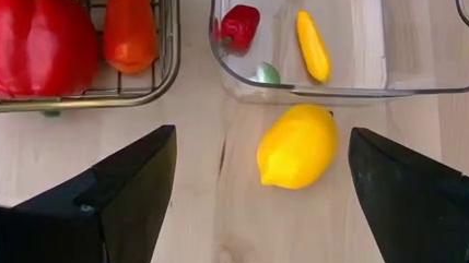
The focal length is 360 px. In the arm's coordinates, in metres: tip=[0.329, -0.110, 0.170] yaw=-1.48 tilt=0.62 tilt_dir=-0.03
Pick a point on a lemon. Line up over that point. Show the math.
Lemon: at (300, 146)
Spot straight below the gripper: (218, 168)
Offset right in the picture ≈ 0.055 m
Offset up in the picture ≈ 0.013 m
Picture right, in the arm's axes = (cos(yaw), sin(yaw)) = (cos(-1.48), sin(-1.48)) = (0.091, -0.996)
Picture up, in the arm's axes = (-sin(yaw), cos(yaw)) = (0.996, 0.091)
Move = offset right × picture right + offset up × picture up = 0.055 × (0.091, -0.996) + 0.013 × (0.996, 0.091) = (0.018, -0.054) m
Target = tip + move = (0.329, -0.110) + (0.018, -0.054) = (0.347, -0.164) m
Length of the move = √(0.018² + (-0.054)²) = 0.057 m
Lined up already (within 0.02 m)? 0.057 ≥ 0.02, so no
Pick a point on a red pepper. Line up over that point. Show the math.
Red pepper: at (34, 43)
Spot straight below the gripper: (218, 168)
Offset right in the picture ≈ -0.123 m
Offset up in the picture ≈ 0.075 m
Picture right, in the arm's axes = (cos(yaw), sin(yaw)) = (cos(-1.48), sin(-1.48)) = (0.091, -0.996)
Picture up, in the arm's axes = (-sin(yaw), cos(yaw)) = (0.996, 0.091)
Move = offset right × picture right + offset up × picture up = -0.123 × (0.091, -0.996) + 0.075 × (0.996, 0.091) = (0.064, 0.129) m
Target = tip + move = (0.329, -0.110) + (0.064, 0.129) = (0.393, 0.019) m
Length of the move = √(0.064² + 0.129²) = 0.144 m
Lined up already (within 0.02 m)? 0.144 ≥ 0.02, so no
